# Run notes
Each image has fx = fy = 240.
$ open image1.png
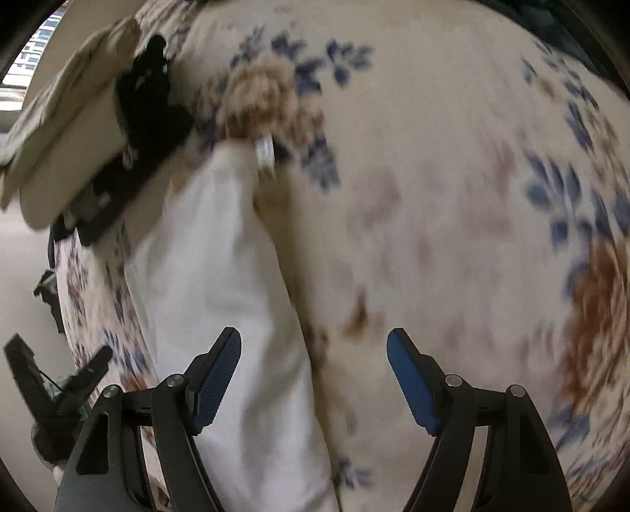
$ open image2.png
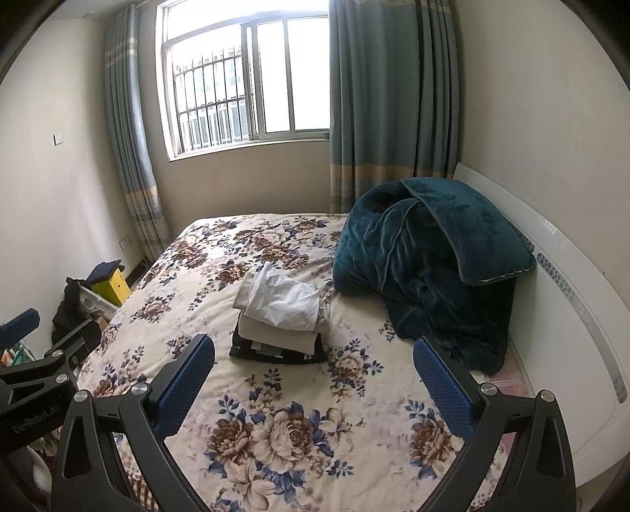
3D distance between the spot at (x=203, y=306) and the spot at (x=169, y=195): 1.479 m
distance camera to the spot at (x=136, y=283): 1.986 m
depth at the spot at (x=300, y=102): 1.523 m
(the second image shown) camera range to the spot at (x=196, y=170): 1.734 m
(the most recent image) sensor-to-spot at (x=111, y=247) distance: 1.693 m
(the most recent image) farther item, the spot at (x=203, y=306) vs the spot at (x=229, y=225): the spot at (x=229, y=225)
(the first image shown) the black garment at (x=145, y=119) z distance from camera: 0.198 m
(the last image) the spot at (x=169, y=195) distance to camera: 1.873 m
